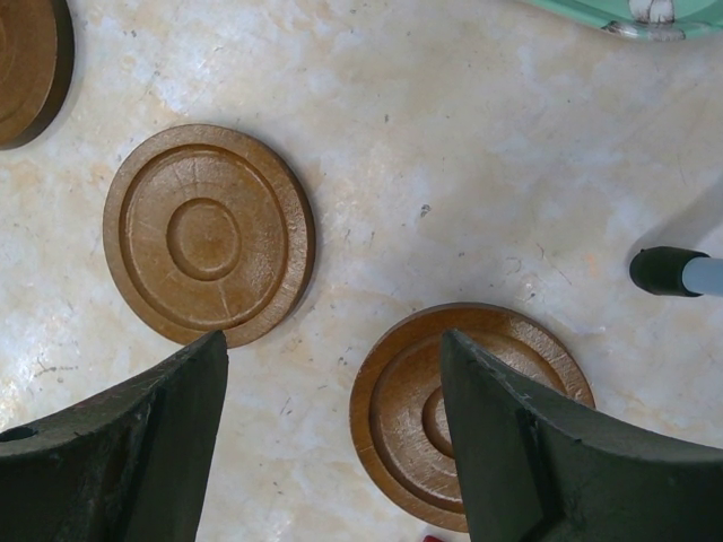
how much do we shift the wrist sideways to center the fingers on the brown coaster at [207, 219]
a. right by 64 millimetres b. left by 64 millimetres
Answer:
b. left by 64 millimetres
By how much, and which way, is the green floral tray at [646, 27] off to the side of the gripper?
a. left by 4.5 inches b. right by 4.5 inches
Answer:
b. right by 4.5 inches
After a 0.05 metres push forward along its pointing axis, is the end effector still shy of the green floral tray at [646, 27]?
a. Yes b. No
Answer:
a. Yes
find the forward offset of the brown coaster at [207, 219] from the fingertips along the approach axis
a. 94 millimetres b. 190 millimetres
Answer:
a. 94 millimetres
